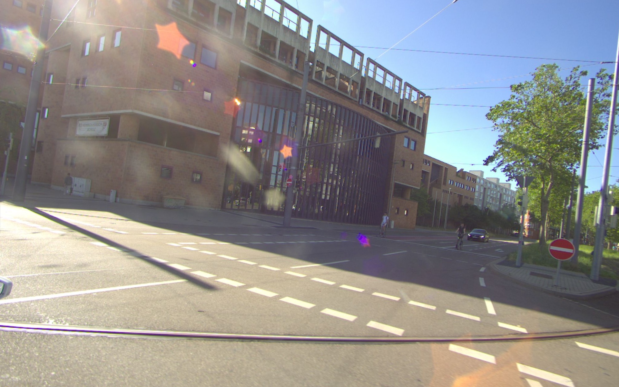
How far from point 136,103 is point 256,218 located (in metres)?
12.0

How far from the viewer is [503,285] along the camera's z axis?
914 centimetres

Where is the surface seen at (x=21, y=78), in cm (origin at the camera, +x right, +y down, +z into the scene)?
(-3372, -1382, 3702)

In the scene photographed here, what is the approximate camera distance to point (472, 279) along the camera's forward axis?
9.38m

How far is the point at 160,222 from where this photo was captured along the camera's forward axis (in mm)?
15878

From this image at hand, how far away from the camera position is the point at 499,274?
35.6 feet

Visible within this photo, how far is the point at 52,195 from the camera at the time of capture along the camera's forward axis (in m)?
24.8

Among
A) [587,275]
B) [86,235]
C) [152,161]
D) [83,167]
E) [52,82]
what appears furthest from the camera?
[52,82]

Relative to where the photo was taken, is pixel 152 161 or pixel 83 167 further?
pixel 83 167

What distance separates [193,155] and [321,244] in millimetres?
16301

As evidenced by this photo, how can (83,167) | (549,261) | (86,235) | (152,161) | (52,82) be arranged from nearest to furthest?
(86,235)
(549,261)
(152,161)
(83,167)
(52,82)

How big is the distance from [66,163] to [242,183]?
15.6 m

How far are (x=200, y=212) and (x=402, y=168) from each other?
3039cm

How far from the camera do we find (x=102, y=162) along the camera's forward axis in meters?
24.6

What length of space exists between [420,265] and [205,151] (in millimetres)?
22705

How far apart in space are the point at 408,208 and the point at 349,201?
1653 centimetres

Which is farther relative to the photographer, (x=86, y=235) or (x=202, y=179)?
(x=202, y=179)

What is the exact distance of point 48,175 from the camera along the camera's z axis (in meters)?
31.1

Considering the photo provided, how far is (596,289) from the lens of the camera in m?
9.50

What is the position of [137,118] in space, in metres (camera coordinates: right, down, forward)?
(-13.21, -6.11, 24.24)

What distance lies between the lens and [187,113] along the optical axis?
25.4 metres

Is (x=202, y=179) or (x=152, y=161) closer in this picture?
(x=152, y=161)

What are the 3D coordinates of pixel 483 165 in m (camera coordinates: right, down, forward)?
(18.71, -3.86, 34.52)
